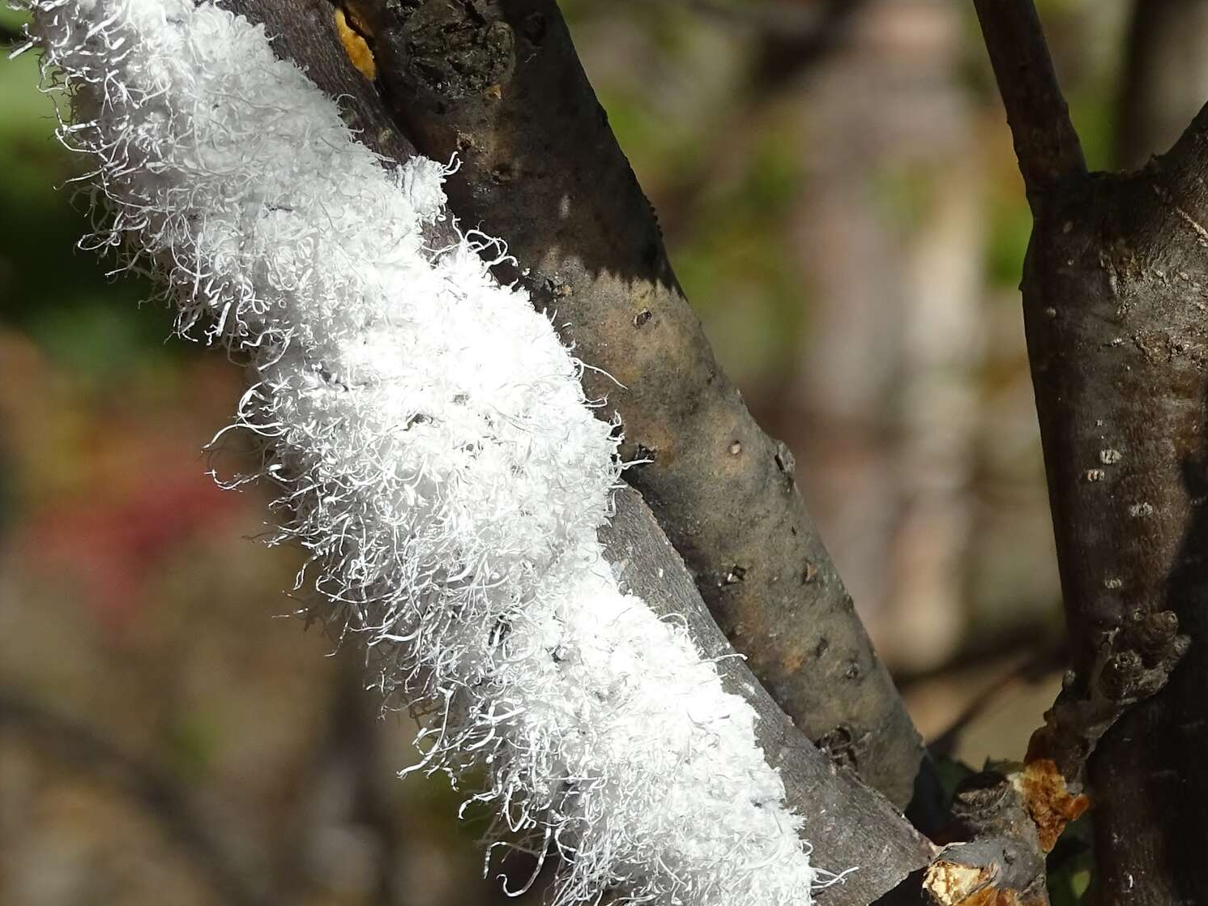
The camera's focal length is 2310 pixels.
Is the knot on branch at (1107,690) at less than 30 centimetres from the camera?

Yes.

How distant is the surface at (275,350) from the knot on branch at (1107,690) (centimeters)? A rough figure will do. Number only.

6

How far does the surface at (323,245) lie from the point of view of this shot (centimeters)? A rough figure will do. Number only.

14

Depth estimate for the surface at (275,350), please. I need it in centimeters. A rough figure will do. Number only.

15

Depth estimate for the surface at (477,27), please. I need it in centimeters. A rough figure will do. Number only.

14

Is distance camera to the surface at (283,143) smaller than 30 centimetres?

Yes.

